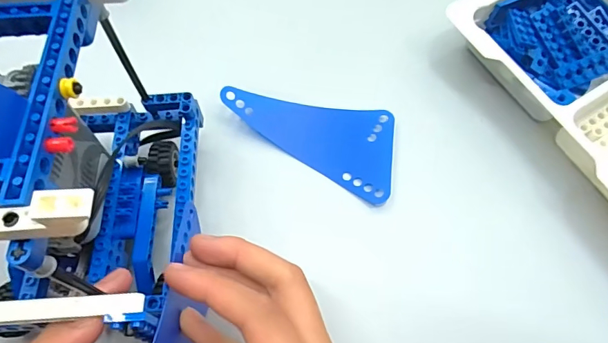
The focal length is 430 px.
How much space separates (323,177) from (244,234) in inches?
2.48

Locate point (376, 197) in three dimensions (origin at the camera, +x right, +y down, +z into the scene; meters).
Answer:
(0.046, 0.017, 0.277)

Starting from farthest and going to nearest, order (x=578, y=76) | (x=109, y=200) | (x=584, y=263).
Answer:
1. (x=578, y=76)
2. (x=584, y=263)
3. (x=109, y=200)

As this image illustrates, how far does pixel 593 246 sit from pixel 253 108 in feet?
0.762

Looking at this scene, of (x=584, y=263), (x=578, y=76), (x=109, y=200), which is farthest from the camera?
(x=578, y=76)

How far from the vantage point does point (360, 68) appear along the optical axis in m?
0.314

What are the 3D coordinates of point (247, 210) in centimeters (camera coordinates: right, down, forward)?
(-3.6, 2.5, 27.6)

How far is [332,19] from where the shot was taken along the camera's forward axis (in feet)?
1.079

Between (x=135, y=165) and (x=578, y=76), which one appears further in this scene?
(x=578, y=76)

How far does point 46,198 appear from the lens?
0.399 feet

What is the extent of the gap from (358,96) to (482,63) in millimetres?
93

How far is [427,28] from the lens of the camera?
32.4cm

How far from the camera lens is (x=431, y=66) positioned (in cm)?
31.2

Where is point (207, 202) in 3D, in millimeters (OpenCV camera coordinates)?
(-61, 20, 274)

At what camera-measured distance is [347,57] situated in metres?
0.318

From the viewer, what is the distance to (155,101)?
25.7cm

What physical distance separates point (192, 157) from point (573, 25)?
27.7 centimetres

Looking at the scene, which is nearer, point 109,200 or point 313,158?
point 109,200

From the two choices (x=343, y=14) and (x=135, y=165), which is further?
(x=343, y=14)

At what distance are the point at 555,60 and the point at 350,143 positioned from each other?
0.155 m

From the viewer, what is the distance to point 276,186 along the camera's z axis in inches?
11.18

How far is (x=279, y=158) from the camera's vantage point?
29.2 cm

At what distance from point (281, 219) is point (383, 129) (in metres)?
0.092
